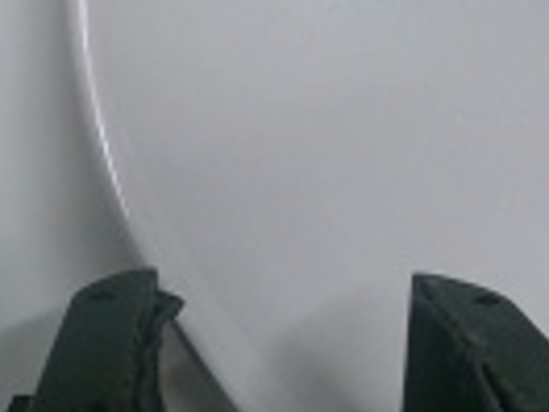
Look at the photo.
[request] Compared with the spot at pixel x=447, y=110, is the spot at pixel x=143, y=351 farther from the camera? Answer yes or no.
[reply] No
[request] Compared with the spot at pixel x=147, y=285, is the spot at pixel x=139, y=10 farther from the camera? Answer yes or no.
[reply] Yes
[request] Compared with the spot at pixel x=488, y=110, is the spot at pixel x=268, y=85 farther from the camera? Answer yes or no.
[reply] No
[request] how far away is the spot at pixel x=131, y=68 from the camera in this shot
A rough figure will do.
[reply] 12 cm
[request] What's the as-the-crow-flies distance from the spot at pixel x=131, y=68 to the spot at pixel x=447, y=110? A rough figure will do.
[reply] 6 cm
